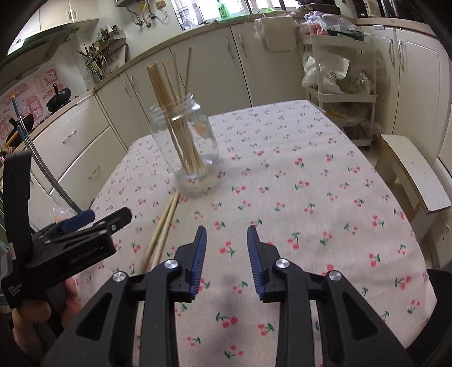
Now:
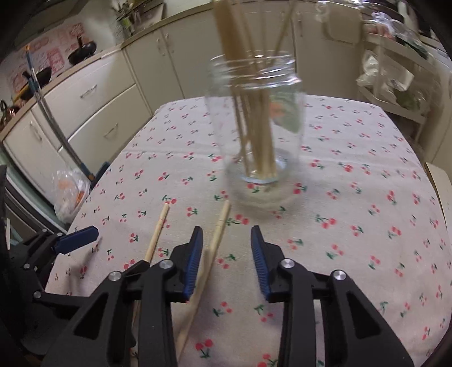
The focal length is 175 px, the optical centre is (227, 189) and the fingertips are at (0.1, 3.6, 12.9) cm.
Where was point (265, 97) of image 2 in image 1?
[184, 122]
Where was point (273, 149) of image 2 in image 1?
[199, 155]
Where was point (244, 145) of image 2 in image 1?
[180, 156]
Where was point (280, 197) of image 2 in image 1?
[208, 182]
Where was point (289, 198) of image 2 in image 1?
[214, 181]
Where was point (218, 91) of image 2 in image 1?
[158, 127]
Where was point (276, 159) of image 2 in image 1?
[204, 161]
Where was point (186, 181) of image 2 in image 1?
[152, 188]
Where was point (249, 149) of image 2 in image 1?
[183, 158]
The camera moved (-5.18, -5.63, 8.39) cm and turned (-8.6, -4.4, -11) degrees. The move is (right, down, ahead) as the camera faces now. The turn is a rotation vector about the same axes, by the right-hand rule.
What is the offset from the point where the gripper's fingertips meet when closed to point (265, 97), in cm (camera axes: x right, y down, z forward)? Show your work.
Same point in image 1: (184, 122)
Lens distortion: too large to triangulate
Estimated depth ≈ 11.4 cm
Right of the camera ≈ 2.8 cm
Down from the camera ≈ -6.8 cm
Offset = (right, down, depth) - fingertips = (2.8, -6.8, 11.4) - (0.1, 3.6, 12.9) = (2.7, -10.4, -1.5) cm
Between the fingers? no
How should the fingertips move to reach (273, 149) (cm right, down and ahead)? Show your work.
Same point in image 1: (199, 155)
Lens distortion: too large to triangulate
Estimated depth ≈ 15.2 cm
Right of the camera ≈ 4.2 cm
Down from the camera ≈ -3.6 cm
Offset = (right, down, depth) - fingertips = (4.2, -3.6, 15.2) - (0.1, 3.6, 12.9) = (4.1, -7.2, 2.3) cm
Between the fingers? no
